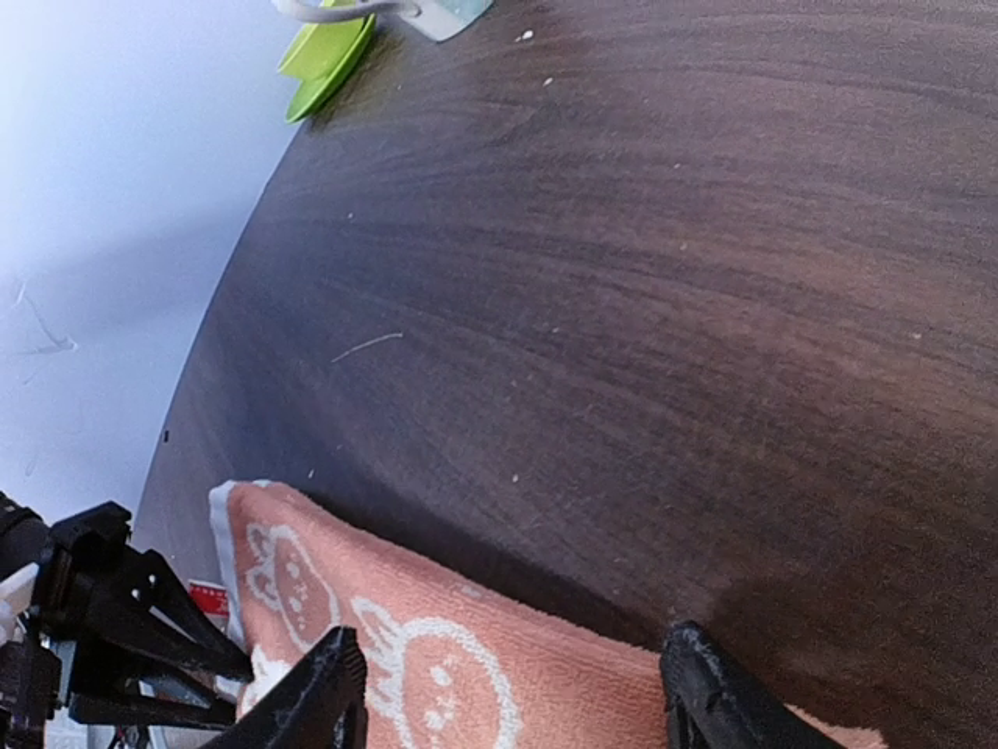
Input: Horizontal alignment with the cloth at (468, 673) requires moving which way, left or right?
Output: It's left for the cloth at (468, 673).
